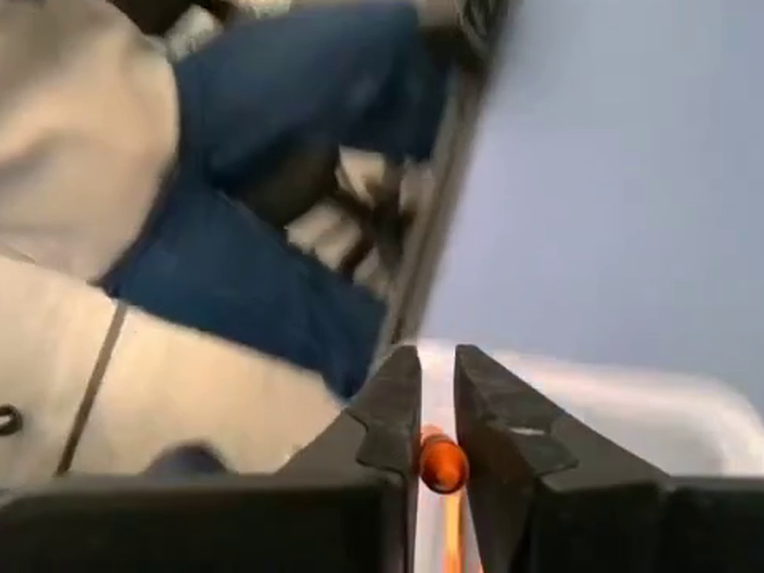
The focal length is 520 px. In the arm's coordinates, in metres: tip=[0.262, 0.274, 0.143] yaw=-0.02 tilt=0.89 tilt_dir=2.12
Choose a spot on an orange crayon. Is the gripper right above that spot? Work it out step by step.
Orange crayon: at (441, 463)
Spot straight below the gripper: (594, 423)
Offset right in the image ~ 0.011 m (measured parallel to the ground, though from here the point appears left of the landing spot)
Offset up in the image ~ -0.020 m
Image right, in the arm's axes = (cos(yaw), sin(yaw)) = (cos(-0.02), sin(-0.02)) = (1.000, -0.020)
Image up, in the arm's axes = (-sin(yaw), cos(yaw)) = (0.020, 1.000)
Move = offset right * image right + offset up * image up = 0.011 * (1.000, -0.020) + (-0.020) * (0.020, 1.000) = (0.011, -0.020) m
New position = tip + move = (0.262, 0.274) + (0.011, -0.020) = (0.273, 0.254) m
Distance to move = sqrt(0.011**2 + (-0.020)**2) = 0.023 m
Lined up (within 0.02 m)? 0.023 >= 0.02, so no
